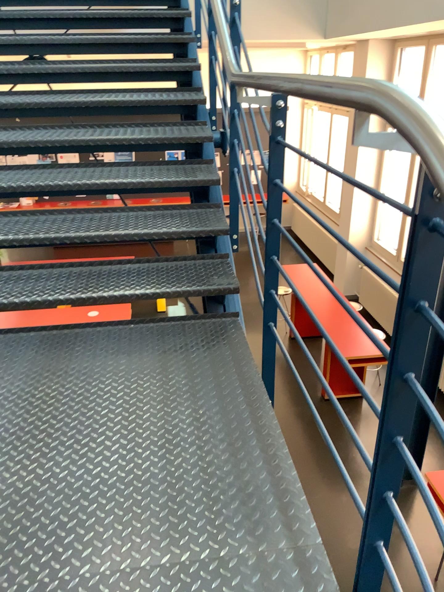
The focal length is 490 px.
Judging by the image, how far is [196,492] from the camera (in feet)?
4.23

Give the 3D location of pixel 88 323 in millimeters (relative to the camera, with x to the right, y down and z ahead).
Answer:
(-565, 145, 2102)

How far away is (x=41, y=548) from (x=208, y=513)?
396 mm

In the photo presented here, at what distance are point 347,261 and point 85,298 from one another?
1283 mm

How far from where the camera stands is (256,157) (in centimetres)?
196

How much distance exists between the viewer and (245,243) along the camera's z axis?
2.14 meters

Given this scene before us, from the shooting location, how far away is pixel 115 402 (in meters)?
1.64

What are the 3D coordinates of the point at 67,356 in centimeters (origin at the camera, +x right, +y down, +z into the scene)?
(-59, 26, 191)

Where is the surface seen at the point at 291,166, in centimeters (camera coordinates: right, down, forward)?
(19, -33, 133)

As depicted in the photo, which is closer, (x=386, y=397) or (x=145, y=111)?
(x=386, y=397)

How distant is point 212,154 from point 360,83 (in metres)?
2.04

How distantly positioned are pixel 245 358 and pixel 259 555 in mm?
834

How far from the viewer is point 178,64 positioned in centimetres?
312

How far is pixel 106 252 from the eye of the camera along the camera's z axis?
2.36 meters

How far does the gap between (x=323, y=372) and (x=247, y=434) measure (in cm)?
36

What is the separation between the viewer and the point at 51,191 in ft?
8.36

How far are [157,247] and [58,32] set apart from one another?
80.2 inches

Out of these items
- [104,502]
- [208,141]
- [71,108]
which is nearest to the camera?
[104,502]

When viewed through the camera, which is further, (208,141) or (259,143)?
(208,141)

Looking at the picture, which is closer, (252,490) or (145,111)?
(252,490)

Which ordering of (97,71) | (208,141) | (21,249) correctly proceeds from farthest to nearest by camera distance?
(97,71) > (208,141) > (21,249)

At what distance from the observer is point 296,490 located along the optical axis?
129 cm

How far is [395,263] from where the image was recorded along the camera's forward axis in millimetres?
855
